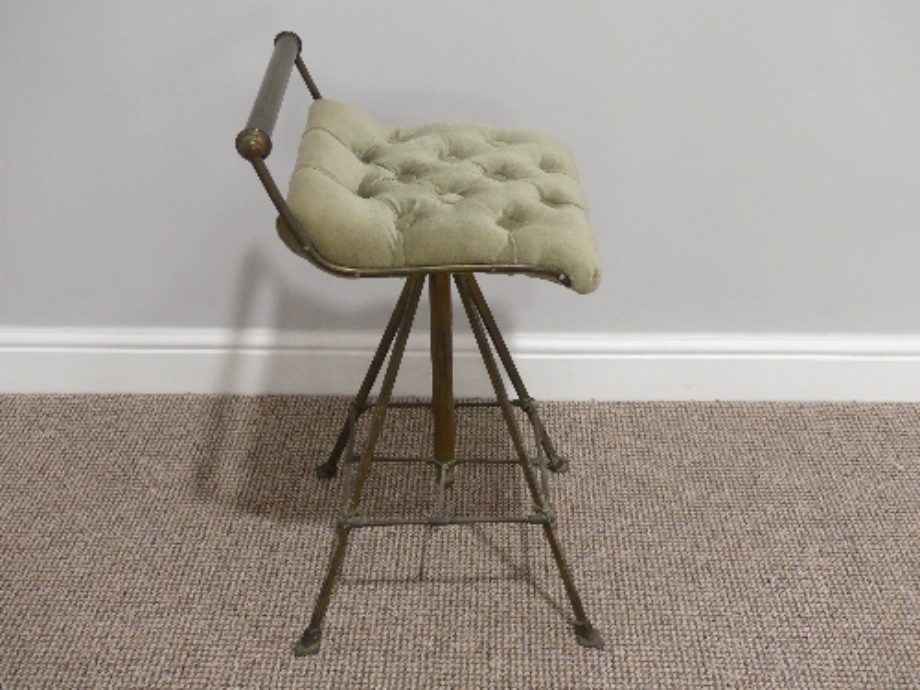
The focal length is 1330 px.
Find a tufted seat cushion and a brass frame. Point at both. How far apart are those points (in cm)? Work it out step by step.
Tufted seat cushion: pixel (438, 195), depth ≈ 148.7 cm
Brass frame: pixel (440, 374), depth ≈ 164.3 cm
Difference in the image plane ≈ 20.3 cm
Depth difference = 164.3 − 148.7 = 15.6 cm
Distance = √(difference in the image plane² + depth difference²) = √(20.3² + 15.6²) = 25.6 cm
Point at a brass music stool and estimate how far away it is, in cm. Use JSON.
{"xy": [435, 241], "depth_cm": 139.9}
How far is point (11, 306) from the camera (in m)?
1.95
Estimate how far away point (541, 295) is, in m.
1.92
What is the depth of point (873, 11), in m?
1.72
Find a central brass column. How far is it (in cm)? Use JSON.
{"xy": [442, 367], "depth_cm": 163.2}
